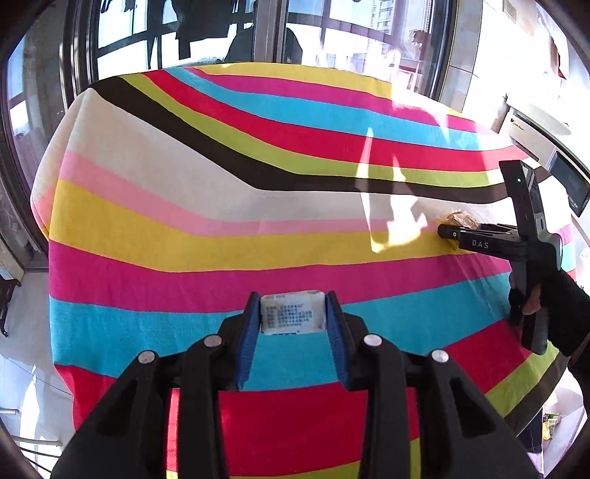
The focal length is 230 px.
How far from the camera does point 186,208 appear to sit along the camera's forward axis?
0.711 feet

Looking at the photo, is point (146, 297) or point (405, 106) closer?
point (146, 297)

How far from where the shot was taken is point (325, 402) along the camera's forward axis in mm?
131

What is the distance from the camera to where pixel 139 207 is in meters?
0.169

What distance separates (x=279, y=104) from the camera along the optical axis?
360mm

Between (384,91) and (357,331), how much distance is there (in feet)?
1.690

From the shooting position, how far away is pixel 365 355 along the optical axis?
7.0 centimetres

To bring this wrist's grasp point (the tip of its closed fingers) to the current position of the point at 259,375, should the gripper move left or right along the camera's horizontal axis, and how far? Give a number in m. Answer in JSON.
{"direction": "left", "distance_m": 0.025}

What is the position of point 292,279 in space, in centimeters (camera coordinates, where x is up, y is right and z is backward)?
(-3.3, -0.2, -20.5)

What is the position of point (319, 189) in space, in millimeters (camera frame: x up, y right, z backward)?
(75, 35, -316)

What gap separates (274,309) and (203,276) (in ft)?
0.369

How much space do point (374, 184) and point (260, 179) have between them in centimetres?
18.5

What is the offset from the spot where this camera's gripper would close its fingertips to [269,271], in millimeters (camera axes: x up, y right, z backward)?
(8, -24, -78)

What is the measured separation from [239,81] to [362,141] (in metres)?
0.265

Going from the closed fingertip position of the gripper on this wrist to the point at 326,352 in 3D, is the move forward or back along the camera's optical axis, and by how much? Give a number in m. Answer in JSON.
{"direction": "forward", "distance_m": 0.028}

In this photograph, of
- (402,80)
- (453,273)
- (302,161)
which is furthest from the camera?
(402,80)

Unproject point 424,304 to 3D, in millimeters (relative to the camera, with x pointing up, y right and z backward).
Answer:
(-62, 129, -194)

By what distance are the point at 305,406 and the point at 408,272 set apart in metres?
0.169

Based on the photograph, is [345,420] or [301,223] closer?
[345,420]

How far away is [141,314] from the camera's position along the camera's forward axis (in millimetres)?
156

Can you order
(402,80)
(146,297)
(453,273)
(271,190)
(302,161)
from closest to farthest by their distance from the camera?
(146,297)
(453,273)
(271,190)
(302,161)
(402,80)

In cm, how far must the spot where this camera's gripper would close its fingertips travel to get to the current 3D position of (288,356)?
5.6

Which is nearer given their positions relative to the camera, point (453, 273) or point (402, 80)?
point (453, 273)

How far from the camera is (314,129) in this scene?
14.87 inches

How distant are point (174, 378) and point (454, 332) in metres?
0.233

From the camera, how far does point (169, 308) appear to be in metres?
0.168

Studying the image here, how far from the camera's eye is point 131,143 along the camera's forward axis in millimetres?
151
